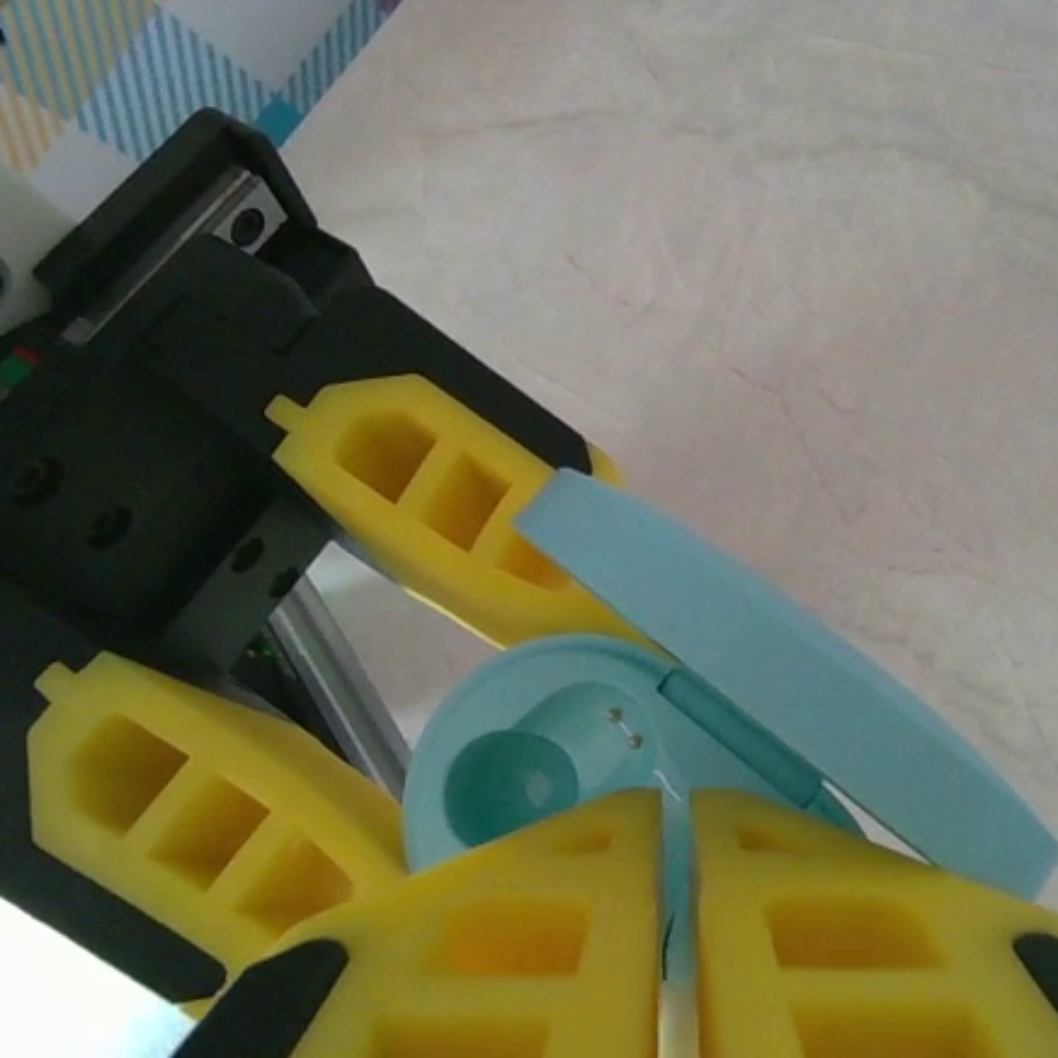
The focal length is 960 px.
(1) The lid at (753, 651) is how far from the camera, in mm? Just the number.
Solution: 79
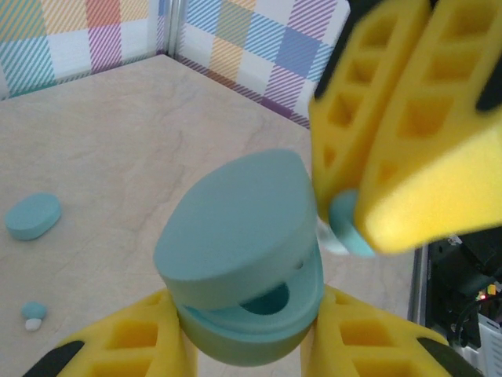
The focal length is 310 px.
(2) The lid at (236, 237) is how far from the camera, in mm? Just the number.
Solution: 68
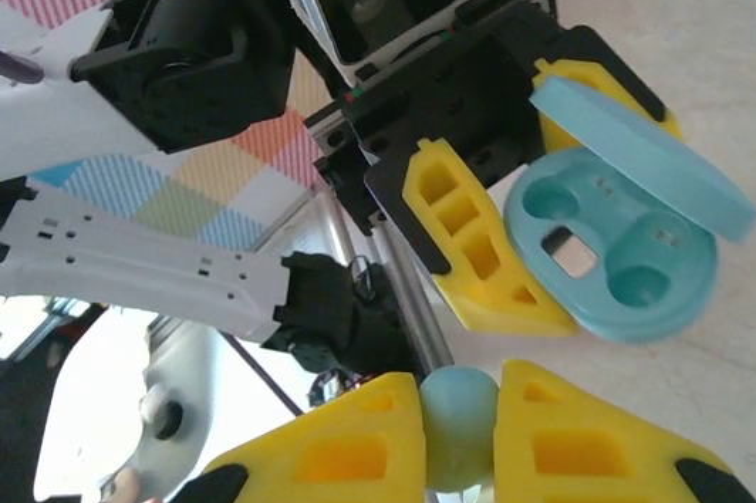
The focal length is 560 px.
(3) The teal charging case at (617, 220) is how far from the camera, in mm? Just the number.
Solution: 140
